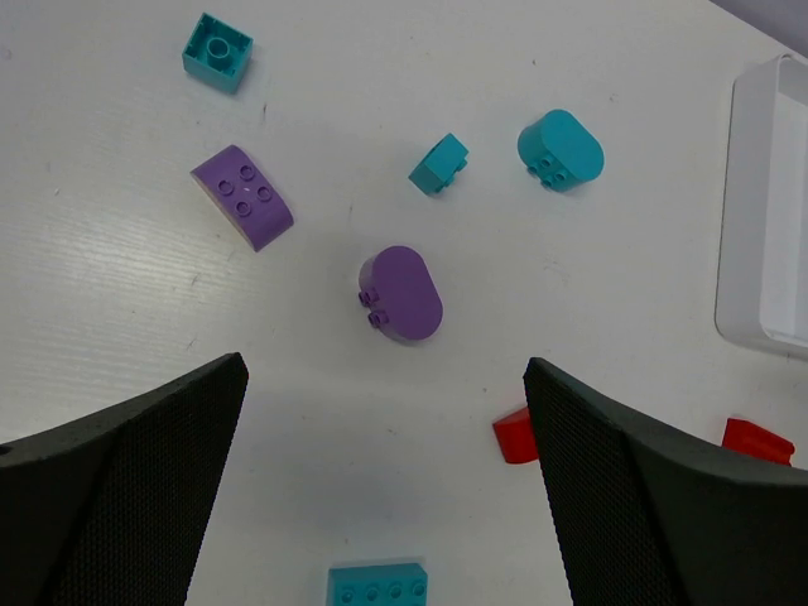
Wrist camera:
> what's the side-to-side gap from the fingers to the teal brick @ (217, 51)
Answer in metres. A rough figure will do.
Left 0.11 metres
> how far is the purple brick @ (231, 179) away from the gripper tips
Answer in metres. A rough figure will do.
0.20 metres
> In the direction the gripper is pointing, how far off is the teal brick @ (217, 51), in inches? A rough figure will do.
9 inches
